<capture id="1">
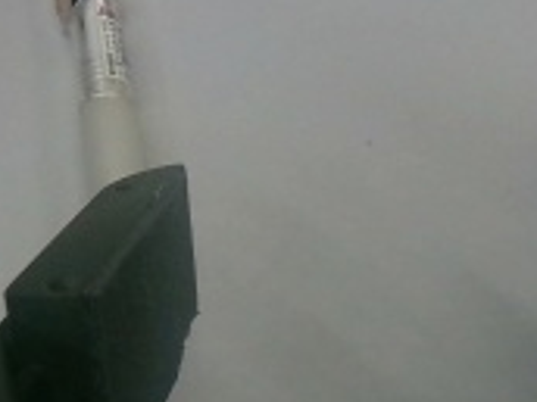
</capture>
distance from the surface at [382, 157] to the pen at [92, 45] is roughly 0.068 m
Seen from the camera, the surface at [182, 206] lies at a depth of 0.097 m.
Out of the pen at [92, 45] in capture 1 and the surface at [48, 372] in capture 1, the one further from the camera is the pen at [92, 45] in capture 1.
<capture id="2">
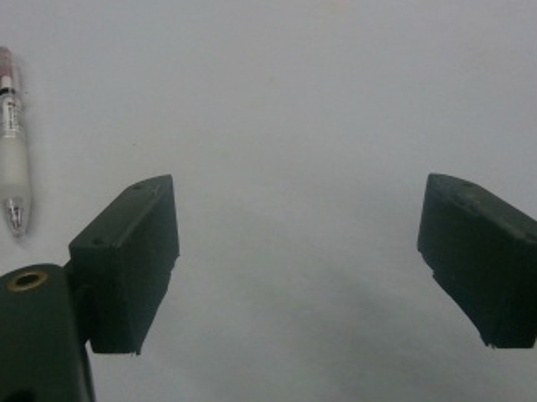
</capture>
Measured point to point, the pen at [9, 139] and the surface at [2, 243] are 0.052 m apart.
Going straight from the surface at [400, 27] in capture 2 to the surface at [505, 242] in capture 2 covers 0.208 m.
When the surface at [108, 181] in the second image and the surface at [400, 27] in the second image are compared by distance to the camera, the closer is the surface at [108, 181] in the second image.
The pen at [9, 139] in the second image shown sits 0.168 m from the camera.
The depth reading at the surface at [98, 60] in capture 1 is 0.152 m.
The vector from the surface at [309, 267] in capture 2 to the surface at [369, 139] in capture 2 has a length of 0.074 m.
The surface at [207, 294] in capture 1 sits 0.129 m from the camera.
